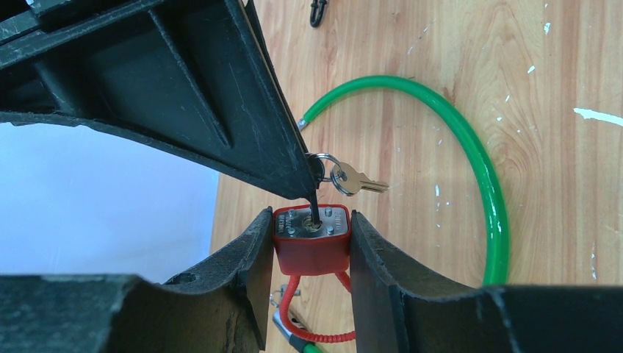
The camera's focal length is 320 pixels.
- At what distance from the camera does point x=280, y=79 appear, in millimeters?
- 489 mm
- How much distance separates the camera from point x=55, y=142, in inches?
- 20.0 in
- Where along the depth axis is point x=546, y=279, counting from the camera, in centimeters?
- 17.9 cm
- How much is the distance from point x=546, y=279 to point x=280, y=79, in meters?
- 0.419 m
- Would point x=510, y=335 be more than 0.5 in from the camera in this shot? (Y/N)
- Y
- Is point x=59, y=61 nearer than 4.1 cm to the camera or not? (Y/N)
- N
